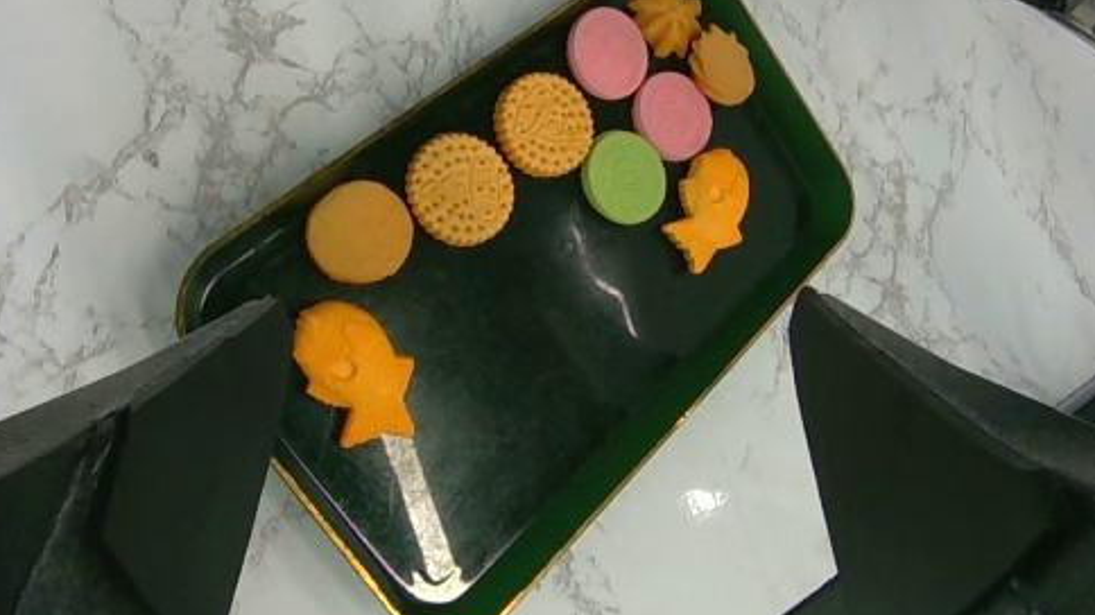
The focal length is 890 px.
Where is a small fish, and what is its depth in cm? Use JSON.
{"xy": [347, 360], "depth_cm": 33.4}
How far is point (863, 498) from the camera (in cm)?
11.5
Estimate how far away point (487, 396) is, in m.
0.376
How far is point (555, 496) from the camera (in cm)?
38.3
